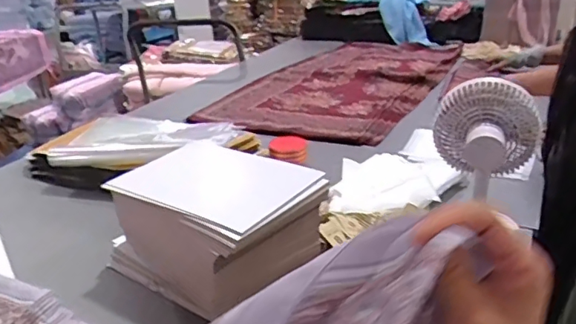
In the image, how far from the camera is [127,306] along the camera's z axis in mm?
800

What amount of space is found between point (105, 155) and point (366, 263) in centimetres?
92.7

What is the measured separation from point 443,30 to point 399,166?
1.46 metres

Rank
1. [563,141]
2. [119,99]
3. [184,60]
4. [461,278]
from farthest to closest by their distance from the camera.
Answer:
[119,99] → [184,60] → [563,141] → [461,278]

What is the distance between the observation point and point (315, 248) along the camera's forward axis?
807 mm

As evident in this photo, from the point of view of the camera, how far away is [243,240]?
671 mm

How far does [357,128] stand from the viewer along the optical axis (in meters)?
1.38

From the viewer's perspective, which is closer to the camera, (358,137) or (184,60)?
(358,137)

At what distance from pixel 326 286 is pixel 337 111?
1217 mm

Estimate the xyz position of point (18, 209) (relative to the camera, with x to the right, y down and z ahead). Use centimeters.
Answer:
(-56.0, 10.0, 110.2)

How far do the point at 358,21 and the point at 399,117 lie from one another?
985 mm

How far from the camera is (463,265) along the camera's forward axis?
0.927 ft

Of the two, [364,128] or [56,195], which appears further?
[364,128]

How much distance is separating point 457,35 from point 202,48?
46.08 inches

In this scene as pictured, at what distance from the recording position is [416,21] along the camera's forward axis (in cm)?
217.7

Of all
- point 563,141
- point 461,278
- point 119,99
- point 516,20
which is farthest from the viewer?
point 119,99

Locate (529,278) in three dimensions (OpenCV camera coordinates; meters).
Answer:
(0.130, 0.063, 0.285)

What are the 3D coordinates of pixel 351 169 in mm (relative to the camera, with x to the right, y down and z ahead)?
(130, 16, 1089)

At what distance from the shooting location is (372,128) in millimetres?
1355

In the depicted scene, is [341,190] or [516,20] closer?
[341,190]

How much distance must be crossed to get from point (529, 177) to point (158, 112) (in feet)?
4.60

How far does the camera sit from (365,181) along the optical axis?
1086mm

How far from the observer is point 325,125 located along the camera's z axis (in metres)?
1.42
